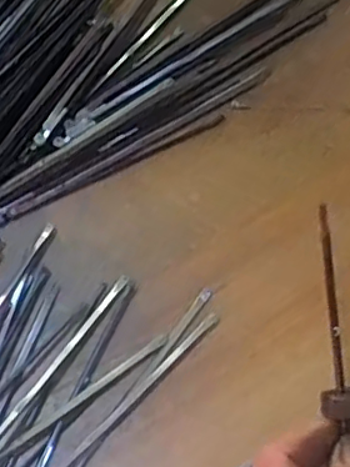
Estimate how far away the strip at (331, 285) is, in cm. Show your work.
Endpoints: (322, 203), (341, 390)
Physical size ≈ 7.7 cm
Apparent size = sqrt((341 - 322)^2 + (390 - 203)^2) = 188 px
Focal length ≈ 700 px
Distance from the camera = focal length * physical size / apparent size = 700 * 7.7 / 188 = 28.7 cm
